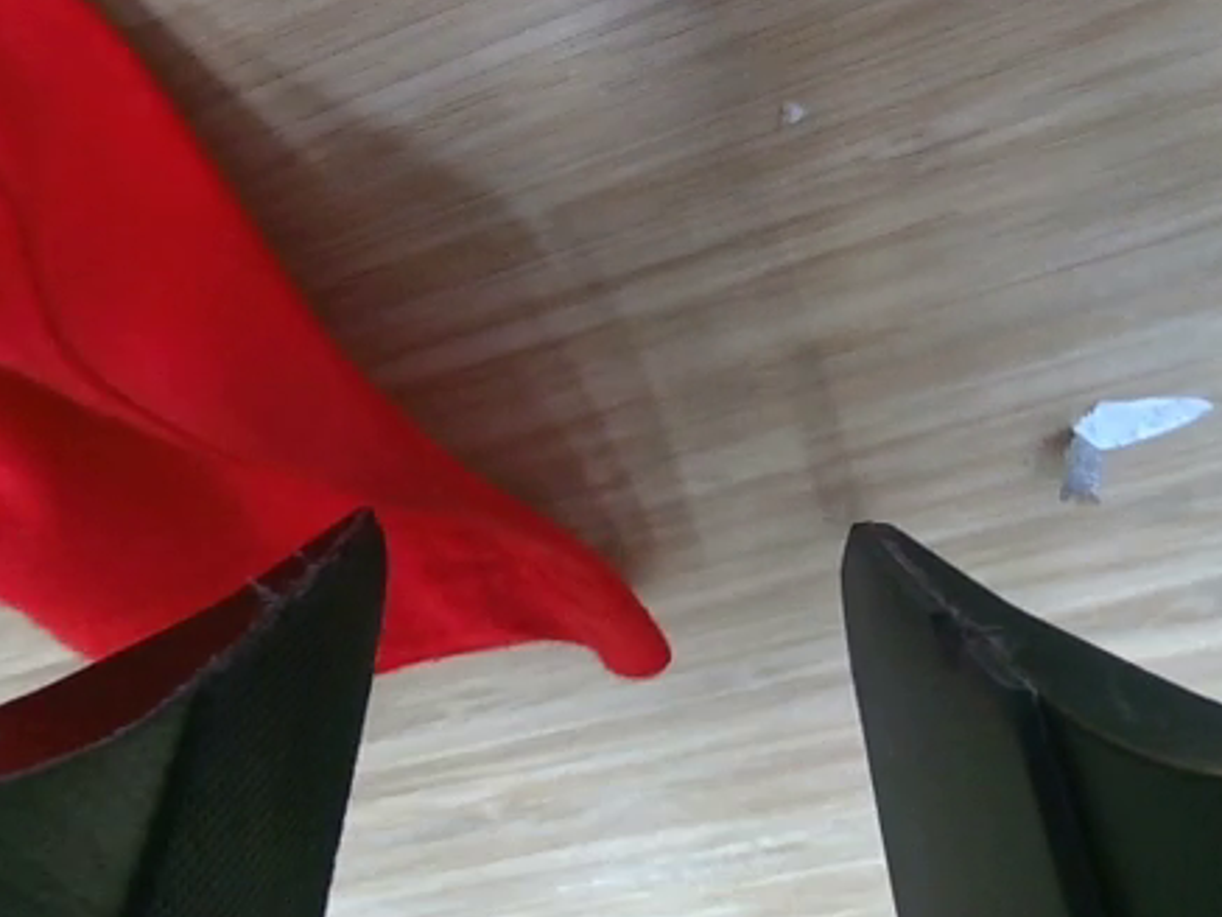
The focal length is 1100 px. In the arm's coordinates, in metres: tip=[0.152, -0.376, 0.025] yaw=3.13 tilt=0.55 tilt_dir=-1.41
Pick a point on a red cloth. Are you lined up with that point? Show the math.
Red cloth: at (88, 314)
Going straight down, the gripper lands at: (621, 545)
Error right in the image ~ -0.058 m
Error up in the image ~ 0.035 m
Image right, in the arm's axes = (cos(yaw), sin(yaw)) = (cos(3.13), sin(3.13)) = (-1.000, 0.012)
Image up, in the arm's axes = (-sin(yaw), cos(yaw)) = (-0.012, -1.000)
Move = error right * image right + error up * image up = -0.058 * (-1.000, 0.012) + 0.035 * (-0.012, -1.000) = (0.058, -0.036) m
Goal = tip + move = (0.152, -0.376) + (0.058, -0.036) = (0.210, -0.412) m
Length of the move = sqrt(0.058**2 + (-0.036)**2) = 0.068 m
Lined up (within 0.02 m)? 0.068 >= 0.02, so no
